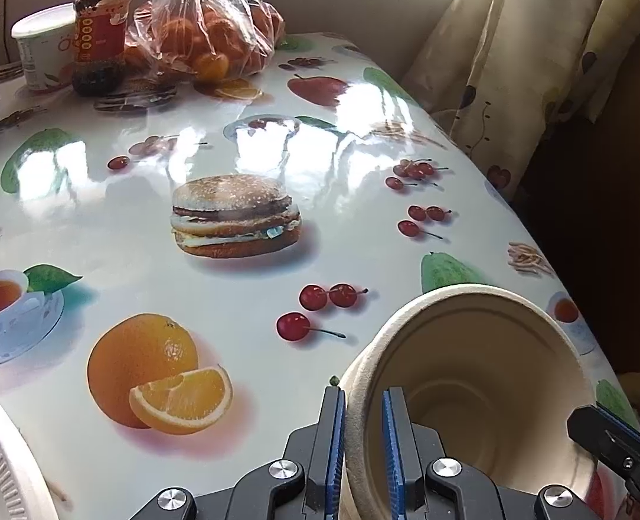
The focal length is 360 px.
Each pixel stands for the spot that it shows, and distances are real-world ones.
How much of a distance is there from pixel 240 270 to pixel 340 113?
24.9 centimetres

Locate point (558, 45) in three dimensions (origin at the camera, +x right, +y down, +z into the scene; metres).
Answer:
(0.351, -0.353, 0.402)

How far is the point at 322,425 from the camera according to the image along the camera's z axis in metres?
0.094

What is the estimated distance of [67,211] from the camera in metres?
0.218

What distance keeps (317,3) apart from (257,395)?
65.4 centimetres

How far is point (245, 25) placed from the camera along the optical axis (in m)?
0.358

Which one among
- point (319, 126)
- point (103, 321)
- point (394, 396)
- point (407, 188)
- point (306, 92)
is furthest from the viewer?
point (306, 92)

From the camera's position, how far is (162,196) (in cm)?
24.8

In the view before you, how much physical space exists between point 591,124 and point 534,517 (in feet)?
3.397

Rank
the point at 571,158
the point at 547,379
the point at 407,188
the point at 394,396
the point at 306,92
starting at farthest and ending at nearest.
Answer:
the point at 571,158 > the point at 306,92 > the point at 407,188 > the point at 547,379 > the point at 394,396

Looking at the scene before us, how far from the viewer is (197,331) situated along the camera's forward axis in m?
0.194

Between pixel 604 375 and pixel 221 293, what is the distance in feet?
1.120

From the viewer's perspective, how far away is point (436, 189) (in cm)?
34.1

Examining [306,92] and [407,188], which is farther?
[306,92]

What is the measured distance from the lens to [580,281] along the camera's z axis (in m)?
0.798

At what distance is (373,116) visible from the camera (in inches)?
15.84

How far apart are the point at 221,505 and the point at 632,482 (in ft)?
0.527

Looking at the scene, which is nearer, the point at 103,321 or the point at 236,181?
the point at 103,321

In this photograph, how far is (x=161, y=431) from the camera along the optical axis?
155 millimetres

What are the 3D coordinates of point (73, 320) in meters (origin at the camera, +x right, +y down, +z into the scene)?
(-0.145, 0.029, 0.175)

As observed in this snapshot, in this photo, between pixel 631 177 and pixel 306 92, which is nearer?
pixel 306 92

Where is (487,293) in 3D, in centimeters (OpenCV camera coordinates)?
(7.3, 1.4, 14.7)

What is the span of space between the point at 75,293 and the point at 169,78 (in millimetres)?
276
